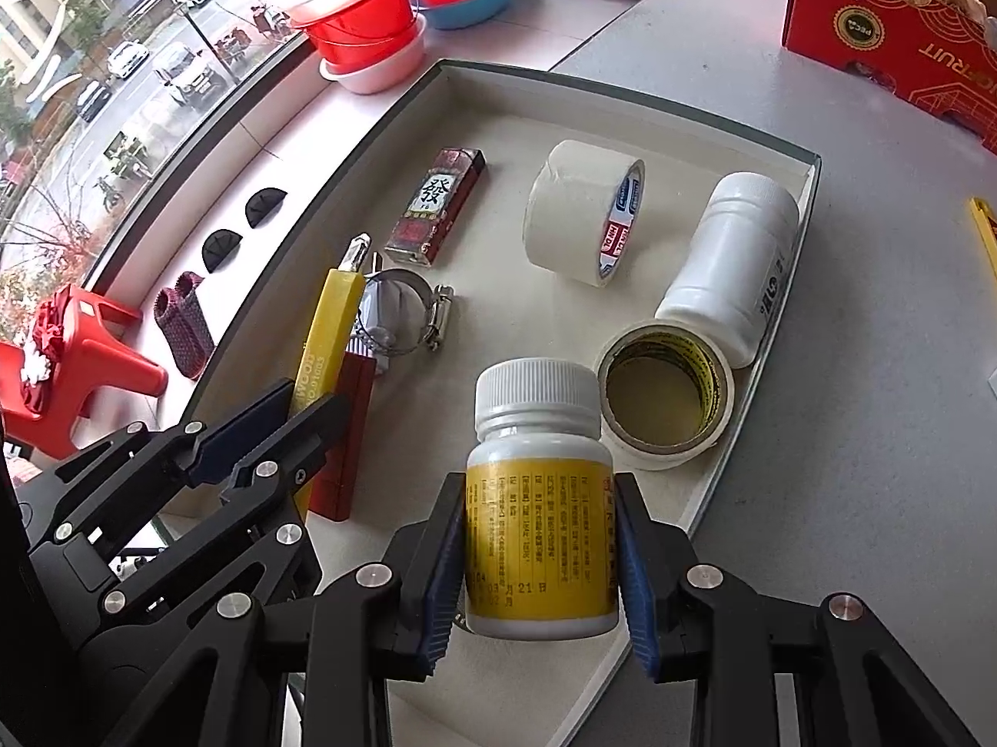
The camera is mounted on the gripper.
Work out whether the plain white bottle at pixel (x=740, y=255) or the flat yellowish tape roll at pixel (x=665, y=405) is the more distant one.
flat yellowish tape roll
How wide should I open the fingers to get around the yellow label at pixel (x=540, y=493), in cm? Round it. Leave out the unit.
3
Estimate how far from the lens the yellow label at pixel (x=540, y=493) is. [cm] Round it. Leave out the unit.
9
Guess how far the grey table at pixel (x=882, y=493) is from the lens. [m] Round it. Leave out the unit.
0.15
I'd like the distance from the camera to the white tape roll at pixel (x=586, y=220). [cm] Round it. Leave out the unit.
15
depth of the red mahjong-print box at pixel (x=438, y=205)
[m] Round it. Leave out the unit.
0.21
